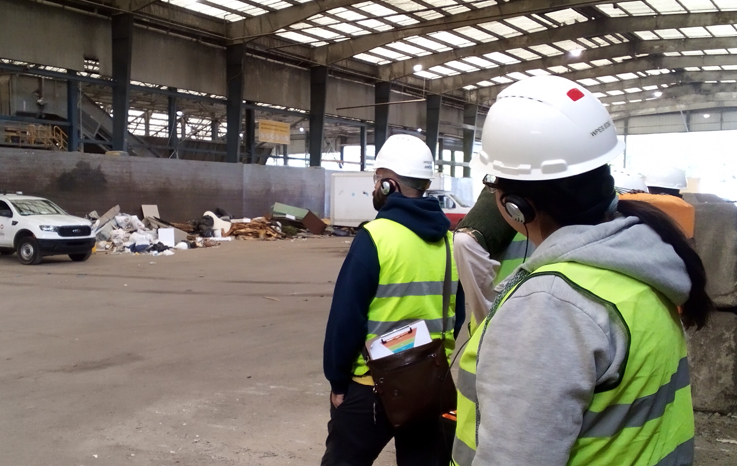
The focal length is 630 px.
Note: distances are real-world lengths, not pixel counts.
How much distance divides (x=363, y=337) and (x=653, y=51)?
29498 mm

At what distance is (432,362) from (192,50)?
968 inches

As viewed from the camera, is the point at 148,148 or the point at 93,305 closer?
the point at 93,305

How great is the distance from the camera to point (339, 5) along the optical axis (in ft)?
69.5

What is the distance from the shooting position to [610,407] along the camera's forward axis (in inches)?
49.6

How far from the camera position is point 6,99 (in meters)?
20.7

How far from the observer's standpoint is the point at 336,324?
2.61m

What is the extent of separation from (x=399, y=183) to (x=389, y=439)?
3.98 feet

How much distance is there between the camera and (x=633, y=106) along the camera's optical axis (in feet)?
136

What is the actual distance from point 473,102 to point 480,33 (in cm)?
1155

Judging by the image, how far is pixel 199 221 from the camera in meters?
23.2

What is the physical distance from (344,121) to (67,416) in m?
28.1

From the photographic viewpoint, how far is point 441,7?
75.2ft

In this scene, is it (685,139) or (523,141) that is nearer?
(523,141)

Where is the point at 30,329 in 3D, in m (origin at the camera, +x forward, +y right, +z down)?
(8.10, -4.40, 1.26)

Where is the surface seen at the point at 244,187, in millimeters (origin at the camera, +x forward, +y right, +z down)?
(26262, -5231, -1899)

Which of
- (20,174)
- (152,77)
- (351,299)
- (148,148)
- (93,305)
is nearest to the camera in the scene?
(351,299)

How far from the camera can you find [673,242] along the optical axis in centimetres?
143

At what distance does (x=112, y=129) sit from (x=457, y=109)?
2234 centimetres

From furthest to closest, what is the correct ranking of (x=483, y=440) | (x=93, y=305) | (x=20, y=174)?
(x=20, y=174) > (x=93, y=305) > (x=483, y=440)

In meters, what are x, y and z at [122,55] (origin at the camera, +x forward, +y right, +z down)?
(21.75, -8.65, -6.25)

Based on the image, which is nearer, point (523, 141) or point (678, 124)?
point (523, 141)

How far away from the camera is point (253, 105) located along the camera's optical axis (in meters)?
27.1
